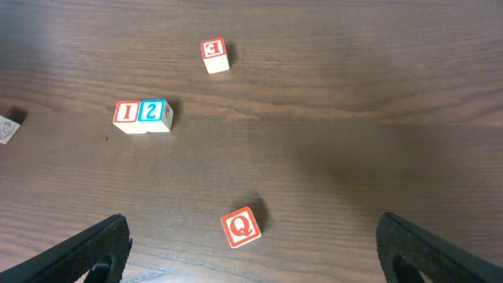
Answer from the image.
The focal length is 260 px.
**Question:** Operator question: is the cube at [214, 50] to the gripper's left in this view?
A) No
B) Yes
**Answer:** B)

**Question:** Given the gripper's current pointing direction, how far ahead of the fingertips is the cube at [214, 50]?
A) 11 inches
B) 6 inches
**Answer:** A)

